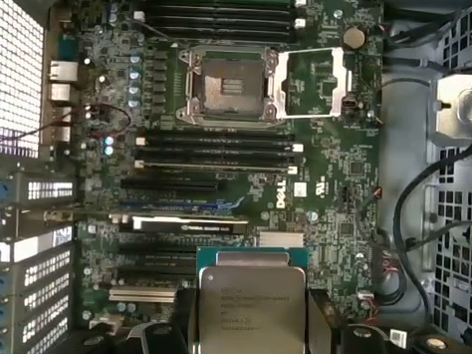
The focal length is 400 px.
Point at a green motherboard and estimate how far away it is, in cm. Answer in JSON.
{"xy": [228, 129], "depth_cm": 37.4}
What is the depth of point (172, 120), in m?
0.373
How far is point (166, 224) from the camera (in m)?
0.303
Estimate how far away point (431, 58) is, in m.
0.397
